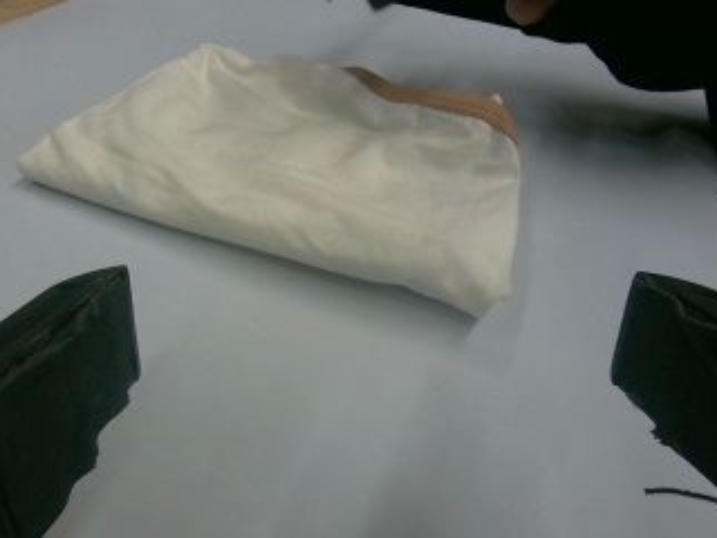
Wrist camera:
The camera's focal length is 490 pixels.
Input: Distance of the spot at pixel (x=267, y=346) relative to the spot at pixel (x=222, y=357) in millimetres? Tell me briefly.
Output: Estimated: 16 mm.
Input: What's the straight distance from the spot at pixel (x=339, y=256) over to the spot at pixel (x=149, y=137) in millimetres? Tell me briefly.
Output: Roughly 116 mm in a straight line.
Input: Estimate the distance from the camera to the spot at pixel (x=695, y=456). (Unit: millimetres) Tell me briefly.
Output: Around 76 mm.
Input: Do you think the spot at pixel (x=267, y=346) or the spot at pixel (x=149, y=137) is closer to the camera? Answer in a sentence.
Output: The nearer one is the spot at pixel (x=267, y=346).
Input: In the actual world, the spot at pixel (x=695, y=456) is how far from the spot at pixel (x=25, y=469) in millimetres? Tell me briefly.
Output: Somewhere around 95 mm.
